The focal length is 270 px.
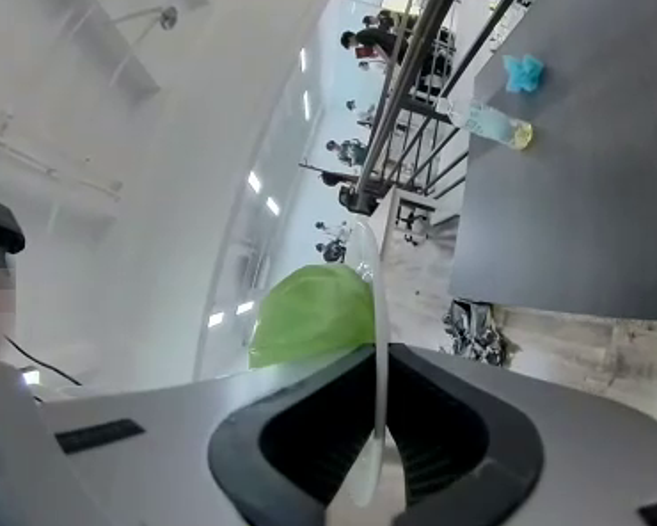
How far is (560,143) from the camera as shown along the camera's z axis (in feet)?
0.942

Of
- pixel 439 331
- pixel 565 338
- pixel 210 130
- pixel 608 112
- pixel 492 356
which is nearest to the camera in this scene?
pixel 608 112

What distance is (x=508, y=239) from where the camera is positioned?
0.403 metres

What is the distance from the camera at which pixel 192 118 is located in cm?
238.8

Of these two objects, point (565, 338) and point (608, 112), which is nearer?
point (608, 112)

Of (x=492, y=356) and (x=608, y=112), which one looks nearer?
(x=608, y=112)

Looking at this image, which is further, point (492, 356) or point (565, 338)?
point (492, 356)

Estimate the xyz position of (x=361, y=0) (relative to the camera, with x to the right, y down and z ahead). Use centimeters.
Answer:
(32.5, -410.7, 303.9)

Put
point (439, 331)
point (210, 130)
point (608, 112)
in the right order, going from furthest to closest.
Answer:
point (210, 130) > point (439, 331) > point (608, 112)

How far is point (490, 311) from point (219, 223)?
2.499 m

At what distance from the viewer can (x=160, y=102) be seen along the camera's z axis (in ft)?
7.329

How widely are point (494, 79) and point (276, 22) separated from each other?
3.230m

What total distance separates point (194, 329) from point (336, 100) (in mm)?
3561

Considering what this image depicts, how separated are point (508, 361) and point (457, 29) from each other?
365.0cm

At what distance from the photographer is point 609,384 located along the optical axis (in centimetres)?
53.1

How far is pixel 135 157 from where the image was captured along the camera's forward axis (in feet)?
7.275

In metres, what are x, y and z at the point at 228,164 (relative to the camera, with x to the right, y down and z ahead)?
(-1.051, -0.969, 2.613)

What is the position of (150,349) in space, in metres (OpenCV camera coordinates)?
(-1.789, 0.889, 2.544)

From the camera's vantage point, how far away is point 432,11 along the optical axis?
1.665ft

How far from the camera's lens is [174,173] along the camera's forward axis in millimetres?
2427

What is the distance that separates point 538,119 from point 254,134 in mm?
2816

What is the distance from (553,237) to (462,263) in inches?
10.60

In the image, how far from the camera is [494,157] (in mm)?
486
